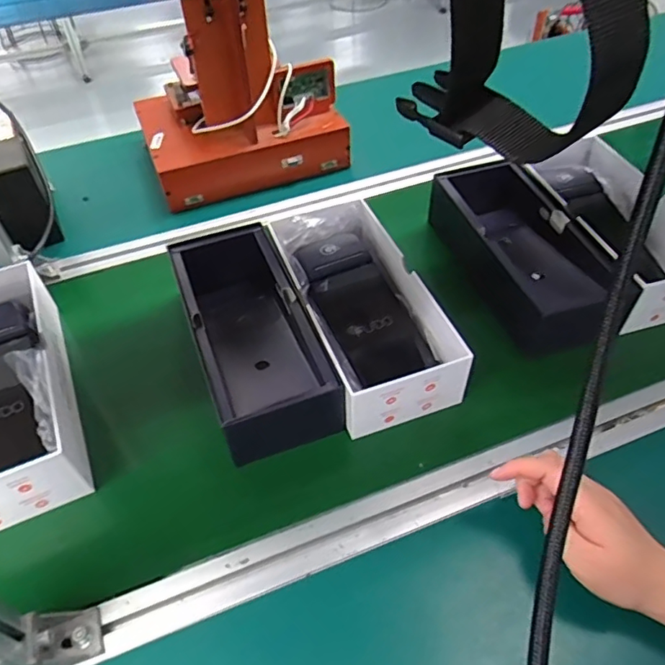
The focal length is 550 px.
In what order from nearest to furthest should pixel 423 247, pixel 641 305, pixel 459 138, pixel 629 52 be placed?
pixel 629 52, pixel 459 138, pixel 641 305, pixel 423 247

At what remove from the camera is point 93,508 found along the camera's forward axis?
49.2 centimetres

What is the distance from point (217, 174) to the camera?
73.8 centimetres

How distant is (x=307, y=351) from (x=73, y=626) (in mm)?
295

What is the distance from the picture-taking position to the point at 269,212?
0.761m

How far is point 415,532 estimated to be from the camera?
0.458m

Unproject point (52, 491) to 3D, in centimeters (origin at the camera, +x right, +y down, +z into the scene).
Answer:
(-23.8, 13.5, 45.9)

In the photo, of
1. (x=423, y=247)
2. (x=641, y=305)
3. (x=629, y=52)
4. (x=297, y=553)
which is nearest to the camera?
(x=629, y=52)

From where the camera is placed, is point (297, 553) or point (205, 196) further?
point (205, 196)

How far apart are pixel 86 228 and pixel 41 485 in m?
0.449

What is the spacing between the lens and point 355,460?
545 millimetres

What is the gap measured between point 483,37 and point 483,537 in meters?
0.375

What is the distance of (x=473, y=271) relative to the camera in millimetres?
643

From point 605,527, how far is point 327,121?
0.612 metres

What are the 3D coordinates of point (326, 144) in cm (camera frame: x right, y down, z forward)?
(-0.8, -26.0, 76.7)

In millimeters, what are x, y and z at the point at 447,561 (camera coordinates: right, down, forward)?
(94, 186, 443)

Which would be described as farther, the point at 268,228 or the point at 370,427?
the point at 268,228

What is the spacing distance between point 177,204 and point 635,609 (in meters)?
0.667

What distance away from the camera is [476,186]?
0.692 m

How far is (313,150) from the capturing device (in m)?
0.767

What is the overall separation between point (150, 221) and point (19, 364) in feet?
1.193

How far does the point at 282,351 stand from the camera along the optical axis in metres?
0.551

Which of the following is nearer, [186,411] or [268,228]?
[186,411]
